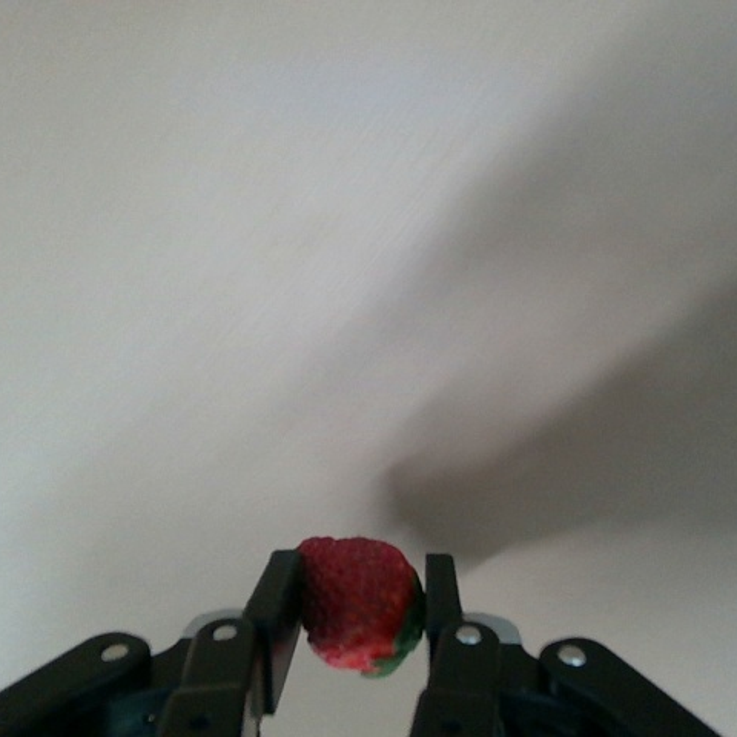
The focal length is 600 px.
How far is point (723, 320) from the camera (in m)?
0.16
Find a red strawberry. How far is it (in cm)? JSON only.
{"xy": [364, 598], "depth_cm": 14.2}
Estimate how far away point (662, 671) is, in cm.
19.0
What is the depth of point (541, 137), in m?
0.16
